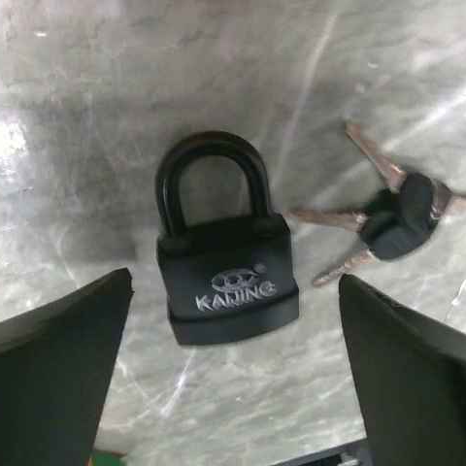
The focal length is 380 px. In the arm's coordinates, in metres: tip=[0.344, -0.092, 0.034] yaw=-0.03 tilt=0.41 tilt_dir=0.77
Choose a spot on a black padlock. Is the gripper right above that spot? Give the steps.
Black padlock: at (226, 269)
Going straight down, the gripper lands at: (235, 280)
Gap right in the image ≈ -0.003 m
Gap up in the image ≈ 0.007 m
Image right, in the arm's axes = (cos(yaw), sin(yaw)) = (cos(-0.03), sin(-0.03)) = (1.000, -0.030)
Image up, in the arm's axes = (-sin(yaw), cos(yaw)) = (0.030, 1.000)
Move = gap right × image right + gap up × image up = -0.003 × (1.000, -0.030) + 0.007 × (0.030, 1.000) = (-0.003, 0.007) m
Goal = tip + move = (0.344, -0.092) + (-0.003, 0.007) = (0.341, -0.085) m
Distance to move = √((-0.003)² + 0.007²) = 0.008 m
Lined up (within 0.02 m)? 0.008 < 0.02, so yes
